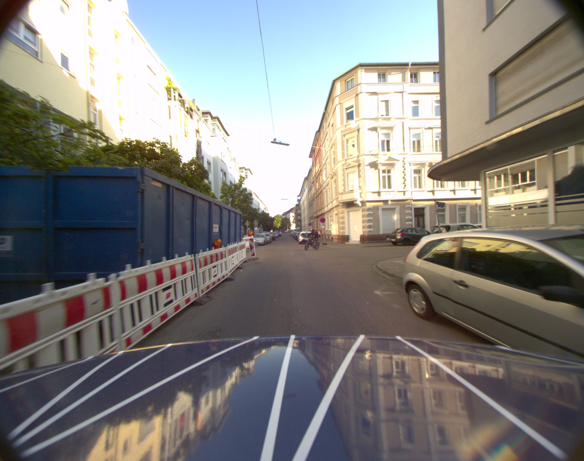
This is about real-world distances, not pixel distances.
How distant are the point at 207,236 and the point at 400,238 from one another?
14.9 metres

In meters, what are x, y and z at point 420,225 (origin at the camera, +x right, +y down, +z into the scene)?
(12.57, -0.69, 20.28)

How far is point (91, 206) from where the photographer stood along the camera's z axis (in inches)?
116

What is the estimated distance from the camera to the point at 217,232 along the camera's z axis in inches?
258

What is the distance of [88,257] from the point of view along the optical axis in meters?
2.95

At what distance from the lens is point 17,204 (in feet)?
9.48

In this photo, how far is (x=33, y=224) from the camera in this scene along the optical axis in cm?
291

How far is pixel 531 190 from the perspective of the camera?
16.1 ft

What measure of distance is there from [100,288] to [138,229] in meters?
0.95

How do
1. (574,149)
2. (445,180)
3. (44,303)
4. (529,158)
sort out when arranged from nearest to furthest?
1. (44,303)
2. (574,149)
3. (529,158)
4. (445,180)

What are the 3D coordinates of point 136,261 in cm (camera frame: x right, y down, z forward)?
(-229, 41, 300)

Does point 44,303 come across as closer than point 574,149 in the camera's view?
Yes

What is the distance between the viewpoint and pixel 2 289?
288 centimetres

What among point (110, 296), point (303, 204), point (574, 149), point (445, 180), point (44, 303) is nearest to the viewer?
point (110, 296)

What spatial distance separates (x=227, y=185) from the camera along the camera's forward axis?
24834 mm

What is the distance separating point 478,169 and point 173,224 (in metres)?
8.40

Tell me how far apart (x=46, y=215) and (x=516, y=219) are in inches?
379

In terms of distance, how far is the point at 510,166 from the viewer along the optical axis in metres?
5.31

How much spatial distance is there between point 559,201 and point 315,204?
3625 cm

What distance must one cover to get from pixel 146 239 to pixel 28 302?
1.72 m

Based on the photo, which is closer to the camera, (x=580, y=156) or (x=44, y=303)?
(x=44, y=303)

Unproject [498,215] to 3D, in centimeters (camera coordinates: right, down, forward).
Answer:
(588, -51, 588)
